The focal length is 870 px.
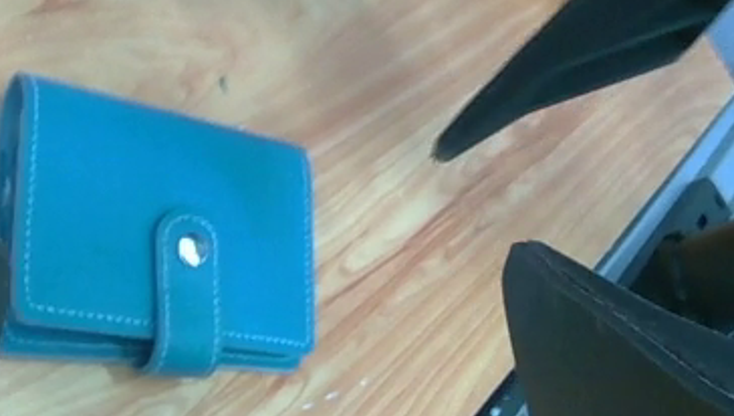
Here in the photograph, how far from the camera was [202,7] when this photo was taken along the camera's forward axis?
0.316 metres

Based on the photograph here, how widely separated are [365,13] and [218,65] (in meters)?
0.096

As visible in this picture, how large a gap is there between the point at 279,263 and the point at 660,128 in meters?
0.353

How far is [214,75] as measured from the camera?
12.11 inches

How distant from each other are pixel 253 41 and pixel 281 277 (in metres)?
0.102

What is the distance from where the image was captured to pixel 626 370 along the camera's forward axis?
0.105 meters

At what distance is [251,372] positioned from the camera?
27.6 centimetres

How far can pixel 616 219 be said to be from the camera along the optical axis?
47.4 centimetres

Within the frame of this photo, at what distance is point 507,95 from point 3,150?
0.452 ft

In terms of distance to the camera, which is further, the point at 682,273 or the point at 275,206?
the point at 682,273

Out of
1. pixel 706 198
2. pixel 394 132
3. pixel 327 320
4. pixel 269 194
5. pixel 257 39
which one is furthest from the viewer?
pixel 706 198

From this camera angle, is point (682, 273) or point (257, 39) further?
point (682, 273)

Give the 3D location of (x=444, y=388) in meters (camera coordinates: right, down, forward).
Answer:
(0.028, 0.067, 0.338)

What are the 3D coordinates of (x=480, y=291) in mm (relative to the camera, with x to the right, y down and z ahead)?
(46, 34, 373)

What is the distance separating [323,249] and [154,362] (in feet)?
0.314

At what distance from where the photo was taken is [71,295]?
0.718 ft

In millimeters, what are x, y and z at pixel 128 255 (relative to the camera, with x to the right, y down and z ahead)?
(-66, 13, 236)

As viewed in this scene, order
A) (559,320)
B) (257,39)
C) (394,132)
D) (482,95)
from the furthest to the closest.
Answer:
1. (394,132)
2. (257,39)
3. (482,95)
4. (559,320)

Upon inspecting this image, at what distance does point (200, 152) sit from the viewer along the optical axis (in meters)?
0.267

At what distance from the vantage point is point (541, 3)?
0.503 metres

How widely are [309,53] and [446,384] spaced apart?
13.9 cm

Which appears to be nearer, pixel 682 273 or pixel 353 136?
pixel 353 136

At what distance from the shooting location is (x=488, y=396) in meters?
0.355
